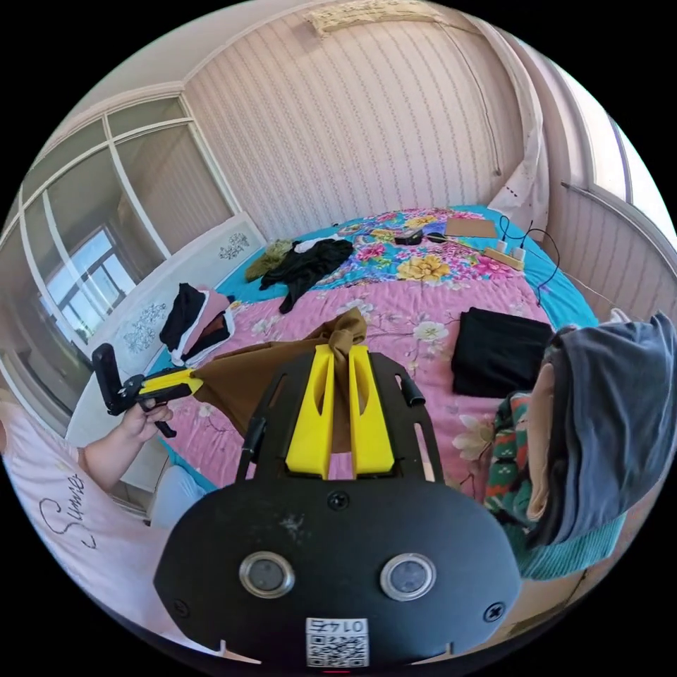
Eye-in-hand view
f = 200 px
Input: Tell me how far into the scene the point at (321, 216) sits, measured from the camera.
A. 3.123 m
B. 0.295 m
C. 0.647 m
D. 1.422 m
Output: D
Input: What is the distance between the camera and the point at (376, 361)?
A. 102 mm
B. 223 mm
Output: A
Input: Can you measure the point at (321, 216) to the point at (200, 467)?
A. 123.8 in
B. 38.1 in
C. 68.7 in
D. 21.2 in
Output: C
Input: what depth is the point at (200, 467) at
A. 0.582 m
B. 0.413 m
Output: B
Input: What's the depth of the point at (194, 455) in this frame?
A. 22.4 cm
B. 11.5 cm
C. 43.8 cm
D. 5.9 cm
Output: C
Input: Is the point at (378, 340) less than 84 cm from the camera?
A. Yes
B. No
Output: A
